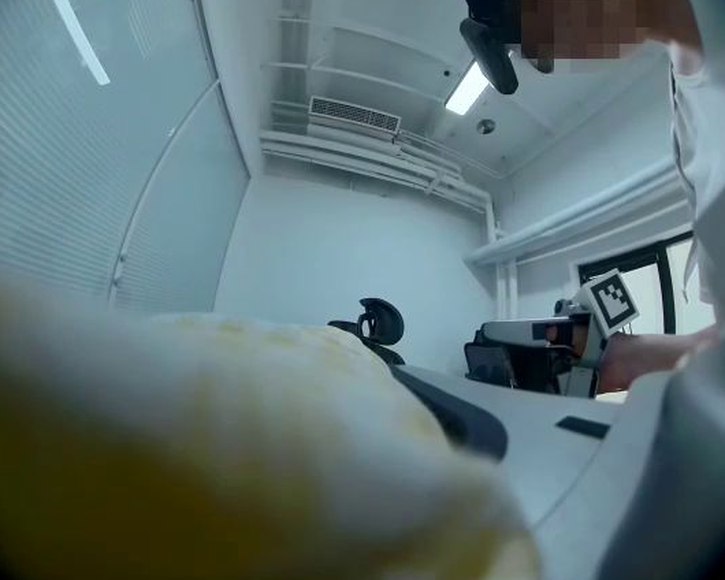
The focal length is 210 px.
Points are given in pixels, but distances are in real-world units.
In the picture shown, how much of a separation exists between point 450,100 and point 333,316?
2234mm

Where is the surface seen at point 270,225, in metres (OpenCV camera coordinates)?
(-0.972, -0.674, 1.977)

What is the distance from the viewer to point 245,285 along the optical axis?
1.809 meters

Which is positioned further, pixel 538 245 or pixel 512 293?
pixel 512 293

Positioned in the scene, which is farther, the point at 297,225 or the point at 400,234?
the point at 400,234

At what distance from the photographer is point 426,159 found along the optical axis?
2079mm

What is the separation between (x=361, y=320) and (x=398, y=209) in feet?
6.706

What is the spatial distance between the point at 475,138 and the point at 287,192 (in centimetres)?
244.3

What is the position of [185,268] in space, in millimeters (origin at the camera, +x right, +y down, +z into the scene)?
(-1157, -112, 1087)

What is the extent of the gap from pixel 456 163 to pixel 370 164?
1.192 metres

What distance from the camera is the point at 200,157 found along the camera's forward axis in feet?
3.040

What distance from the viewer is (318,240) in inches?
83.26

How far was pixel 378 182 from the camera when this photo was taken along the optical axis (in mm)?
2475

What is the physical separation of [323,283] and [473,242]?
7.183 feet

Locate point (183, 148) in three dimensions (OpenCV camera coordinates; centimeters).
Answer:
(-98.7, -75.9, 74.8)

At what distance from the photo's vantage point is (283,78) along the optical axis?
154.8cm

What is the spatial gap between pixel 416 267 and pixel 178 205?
229.2cm

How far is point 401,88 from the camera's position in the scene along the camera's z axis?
4.286ft

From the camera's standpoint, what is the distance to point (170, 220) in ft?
2.746

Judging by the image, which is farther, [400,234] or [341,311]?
[400,234]

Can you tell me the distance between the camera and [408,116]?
6.474 ft
